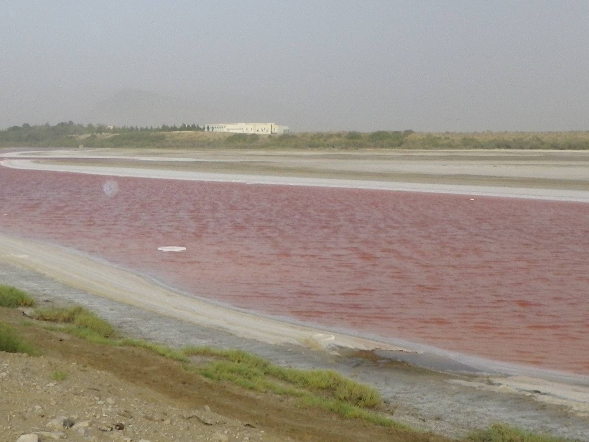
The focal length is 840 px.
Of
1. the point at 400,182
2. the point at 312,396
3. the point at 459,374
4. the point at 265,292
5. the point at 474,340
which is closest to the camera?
the point at 312,396

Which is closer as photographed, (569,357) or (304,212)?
(569,357)

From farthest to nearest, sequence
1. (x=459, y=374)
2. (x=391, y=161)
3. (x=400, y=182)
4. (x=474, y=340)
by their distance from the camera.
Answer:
(x=391, y=161), (x=400, y=182), (x=474, y=340), (x=459, y=374)

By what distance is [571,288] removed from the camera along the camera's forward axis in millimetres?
16962

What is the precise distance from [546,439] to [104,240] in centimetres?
1549

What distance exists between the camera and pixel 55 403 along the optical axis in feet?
22.3

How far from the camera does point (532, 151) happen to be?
72939 millimetres

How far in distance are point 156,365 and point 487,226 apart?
18.2 m

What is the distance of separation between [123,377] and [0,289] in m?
5.34

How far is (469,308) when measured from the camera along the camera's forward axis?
48.8 feet

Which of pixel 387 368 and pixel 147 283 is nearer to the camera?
pixel 387 368

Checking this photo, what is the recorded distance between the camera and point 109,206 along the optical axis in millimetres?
31259

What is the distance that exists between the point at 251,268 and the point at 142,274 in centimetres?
256

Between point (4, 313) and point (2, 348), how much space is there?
11.2 ft

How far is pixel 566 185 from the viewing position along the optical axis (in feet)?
130

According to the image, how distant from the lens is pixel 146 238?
2223 centimetres

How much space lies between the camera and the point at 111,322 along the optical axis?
12332mm

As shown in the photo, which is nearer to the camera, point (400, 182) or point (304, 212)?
point (304, 212)

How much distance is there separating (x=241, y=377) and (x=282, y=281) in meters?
7.52

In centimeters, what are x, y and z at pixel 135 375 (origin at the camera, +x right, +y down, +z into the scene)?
(-169, 166, 884)

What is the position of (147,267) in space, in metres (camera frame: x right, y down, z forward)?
(-3.14, 1.00, 17.74)

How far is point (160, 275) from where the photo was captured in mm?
16830

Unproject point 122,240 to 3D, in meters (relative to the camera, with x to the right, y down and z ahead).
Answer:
(-4.54, 0.52, 21.81)
